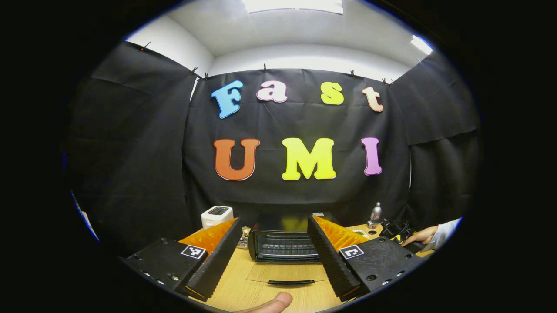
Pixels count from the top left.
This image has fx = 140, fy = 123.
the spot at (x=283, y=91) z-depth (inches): 35.6
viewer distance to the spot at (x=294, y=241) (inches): 19.7
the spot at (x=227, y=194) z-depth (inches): 31.9
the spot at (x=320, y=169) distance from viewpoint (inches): 33.0
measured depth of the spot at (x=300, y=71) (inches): 35.8
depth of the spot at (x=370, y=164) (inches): 31.4
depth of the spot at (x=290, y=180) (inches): 32.7
